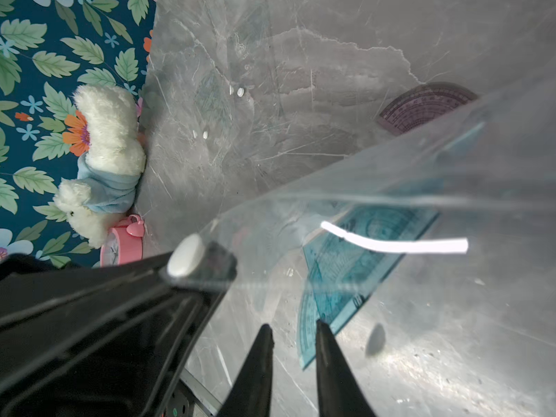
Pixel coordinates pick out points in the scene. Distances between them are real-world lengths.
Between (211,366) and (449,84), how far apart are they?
0.421 m

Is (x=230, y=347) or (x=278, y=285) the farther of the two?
(x=230, y=347)

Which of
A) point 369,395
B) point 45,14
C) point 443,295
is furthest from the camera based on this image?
point 45,14

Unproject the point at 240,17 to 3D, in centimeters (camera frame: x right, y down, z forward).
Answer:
(-5.9, -28.2, 36.5)

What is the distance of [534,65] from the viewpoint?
0.158 m

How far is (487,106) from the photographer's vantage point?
173 mm

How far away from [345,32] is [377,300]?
0.870 feet

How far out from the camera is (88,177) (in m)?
0.452

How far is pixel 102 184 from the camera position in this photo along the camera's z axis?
45.5cm

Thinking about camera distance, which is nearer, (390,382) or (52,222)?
(390,382)

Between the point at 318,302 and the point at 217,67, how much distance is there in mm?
374

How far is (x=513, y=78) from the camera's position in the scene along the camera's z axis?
0.539 ft

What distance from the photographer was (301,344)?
257 millimetres

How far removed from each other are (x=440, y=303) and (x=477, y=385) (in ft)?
0.179

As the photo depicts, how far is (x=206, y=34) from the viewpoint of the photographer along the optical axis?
42.0cm

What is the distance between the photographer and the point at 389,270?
20.7 centimetres

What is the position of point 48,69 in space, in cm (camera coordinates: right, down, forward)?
(-47.0, -26.7, 49.3)

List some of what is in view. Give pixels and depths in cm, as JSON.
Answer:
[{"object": "pink alarm clock", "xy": [122, 240], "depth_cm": 48.3}, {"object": "teal protractor", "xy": [340, 275], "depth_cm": 23.1}]
